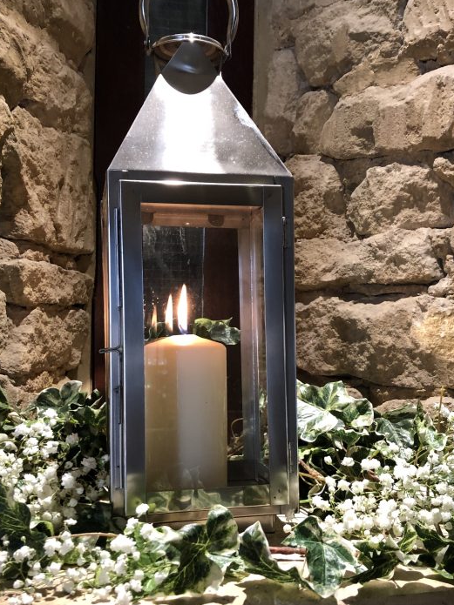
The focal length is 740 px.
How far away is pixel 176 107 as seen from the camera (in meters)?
0.91

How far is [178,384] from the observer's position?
0.86m

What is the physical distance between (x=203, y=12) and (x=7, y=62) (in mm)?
476

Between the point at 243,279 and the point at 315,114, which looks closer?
the point at 243,279

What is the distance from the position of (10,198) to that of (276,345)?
24.5 inches

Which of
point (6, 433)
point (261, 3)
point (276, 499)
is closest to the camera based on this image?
point (276, 499)

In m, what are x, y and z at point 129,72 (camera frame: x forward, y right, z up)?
(1.53, -0.20, 0.47)

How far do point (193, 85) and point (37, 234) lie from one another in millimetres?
501

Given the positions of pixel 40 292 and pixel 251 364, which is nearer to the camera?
pixel 251 364

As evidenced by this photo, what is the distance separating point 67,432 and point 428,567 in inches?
20.1

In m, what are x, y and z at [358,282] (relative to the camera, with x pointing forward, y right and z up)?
(1.39, 0.25, 0.04)

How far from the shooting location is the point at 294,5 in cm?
152

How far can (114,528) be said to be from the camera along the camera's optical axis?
2.84 feet

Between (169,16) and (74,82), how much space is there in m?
0.24

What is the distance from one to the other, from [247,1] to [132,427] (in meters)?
1.09

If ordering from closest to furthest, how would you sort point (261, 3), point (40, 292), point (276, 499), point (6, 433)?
1. point (276, 499)
2. point (6, 433)
3. point (40, 292)
4. point (261, 3)

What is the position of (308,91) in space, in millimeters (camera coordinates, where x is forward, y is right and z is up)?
(1501, 167, 427)

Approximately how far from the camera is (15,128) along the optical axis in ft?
4.12

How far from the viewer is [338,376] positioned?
1.42m

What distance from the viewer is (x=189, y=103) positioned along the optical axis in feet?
3.00

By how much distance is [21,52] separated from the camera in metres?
1.26

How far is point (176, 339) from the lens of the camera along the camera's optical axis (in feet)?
2.82

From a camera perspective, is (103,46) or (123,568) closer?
(123,568)
